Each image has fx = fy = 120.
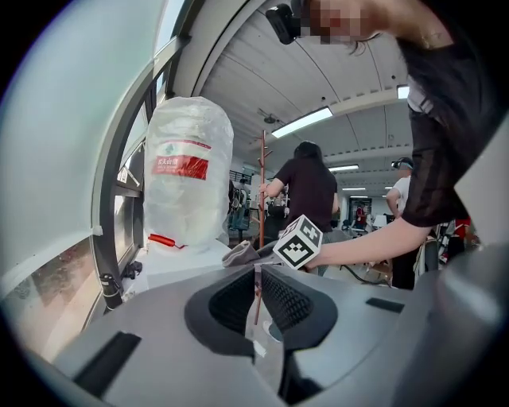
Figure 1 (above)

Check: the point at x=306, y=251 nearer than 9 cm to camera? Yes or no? no
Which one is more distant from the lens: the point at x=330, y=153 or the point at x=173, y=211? the point at x=330, y=153
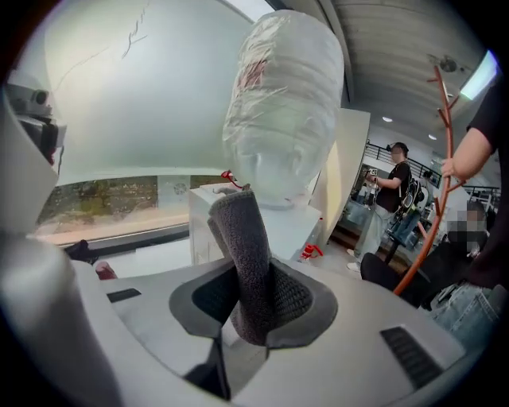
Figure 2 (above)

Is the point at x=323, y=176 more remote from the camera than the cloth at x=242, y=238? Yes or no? yes
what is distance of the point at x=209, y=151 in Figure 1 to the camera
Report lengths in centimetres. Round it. 31 cm
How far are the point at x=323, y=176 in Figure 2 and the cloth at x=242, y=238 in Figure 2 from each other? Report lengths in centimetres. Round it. 154 cm
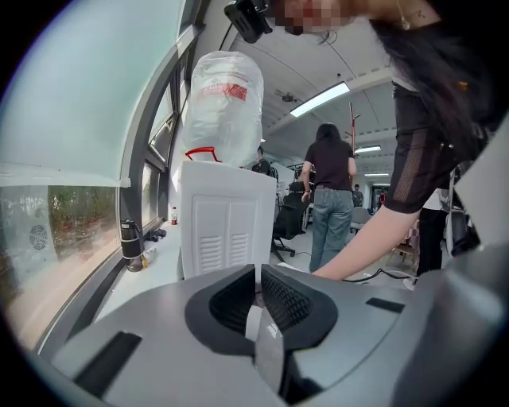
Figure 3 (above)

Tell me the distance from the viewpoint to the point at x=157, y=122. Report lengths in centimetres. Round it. 106 cm
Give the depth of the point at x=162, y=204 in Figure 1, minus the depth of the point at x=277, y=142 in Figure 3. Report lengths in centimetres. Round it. -360 cm
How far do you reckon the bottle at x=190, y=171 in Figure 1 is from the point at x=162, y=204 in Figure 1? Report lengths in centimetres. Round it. 11 cm
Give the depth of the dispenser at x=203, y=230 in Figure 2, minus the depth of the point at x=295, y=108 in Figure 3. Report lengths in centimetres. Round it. -160 cm
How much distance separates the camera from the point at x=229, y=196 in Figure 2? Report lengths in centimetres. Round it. 9 cm
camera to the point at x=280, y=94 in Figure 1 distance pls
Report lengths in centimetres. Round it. 155 cm
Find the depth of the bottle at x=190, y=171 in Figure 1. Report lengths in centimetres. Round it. 28 cm
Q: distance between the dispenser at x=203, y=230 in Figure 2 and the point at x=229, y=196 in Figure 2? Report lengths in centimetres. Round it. 22 cm
